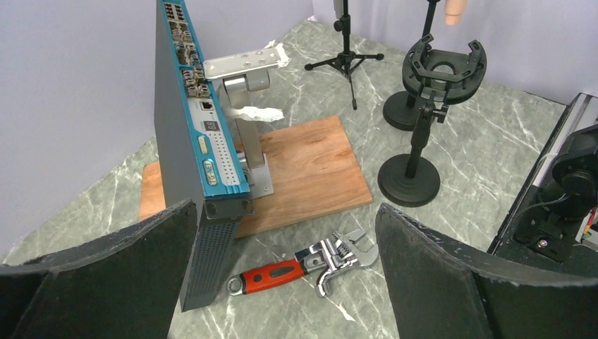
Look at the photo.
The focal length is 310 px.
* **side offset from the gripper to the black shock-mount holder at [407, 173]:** right by 0.198 m
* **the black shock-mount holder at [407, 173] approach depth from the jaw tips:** 0.259 m
